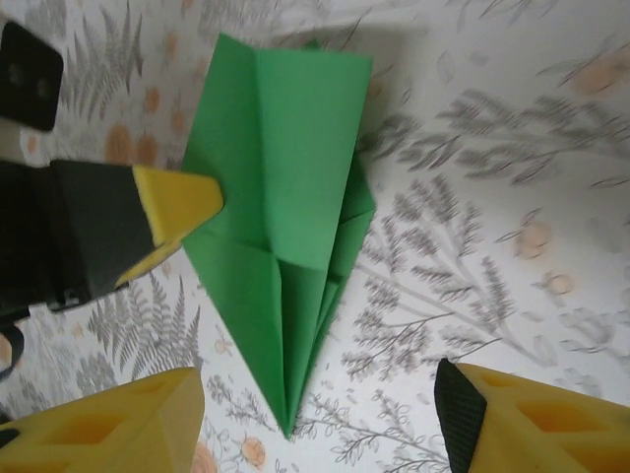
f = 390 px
Which sits in front relative to the camera, the spot at 45,443 or the spot at 499,104?
spot at 45,443
Which sits in front relative to the camera, the spot at 486,419 or the spot at 508,252?
spot at 486,419
Which sits in front relative to the camera, the spot at 317,33 or the spot at 93,294?
spot at 93,294
Give me the depth of the spot at 575,32. Use cm. Just the number.
14.0
Say how far the spot at 575,32 is from the spot at 499,104. Use cm. Just the number.
3.4
How far apart are the spot at 45,443 and the spot at 508,252 in real space, point to point in cm? Just the number.
15.3
